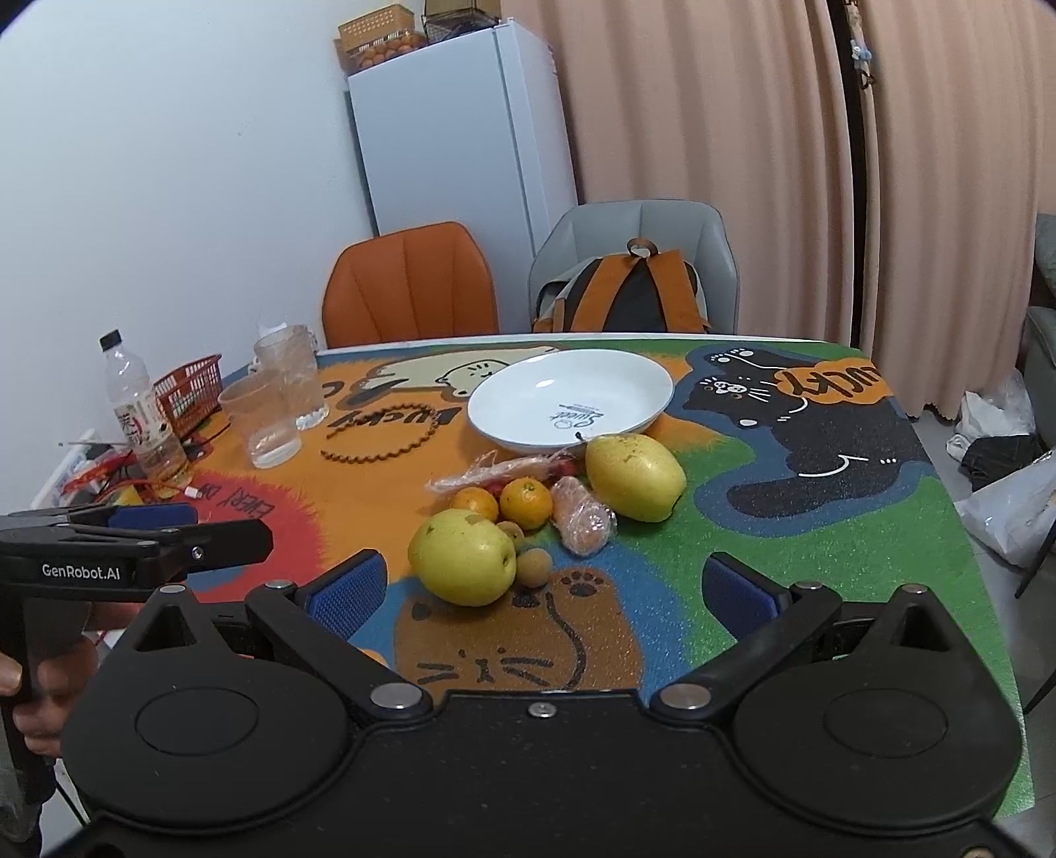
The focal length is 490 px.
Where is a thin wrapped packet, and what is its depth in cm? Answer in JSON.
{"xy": [502, 470], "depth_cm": 39.3}
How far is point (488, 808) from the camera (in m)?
0.039
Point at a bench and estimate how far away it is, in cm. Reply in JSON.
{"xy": [924, 528], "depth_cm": 29.4}
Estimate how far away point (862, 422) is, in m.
0.429
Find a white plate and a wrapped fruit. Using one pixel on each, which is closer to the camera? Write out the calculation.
White plate: at (571, 400), depth: about 53.9 cm
Wrapped fruit: at (581, 525), depth: about 34.5 cm
Compare the depths: 34.5 < 53.9
Closer: wrapped fruit
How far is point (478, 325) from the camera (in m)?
1.283
